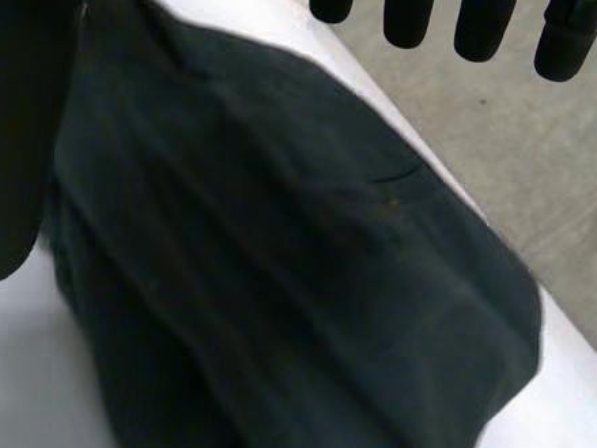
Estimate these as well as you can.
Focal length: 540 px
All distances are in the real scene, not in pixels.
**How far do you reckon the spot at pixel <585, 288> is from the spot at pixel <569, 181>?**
Roughly 13.8 cm.

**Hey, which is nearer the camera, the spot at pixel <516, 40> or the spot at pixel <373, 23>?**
The spot at pixel <516, 40>.

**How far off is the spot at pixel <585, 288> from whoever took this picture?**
Roughly 65.8 cm.

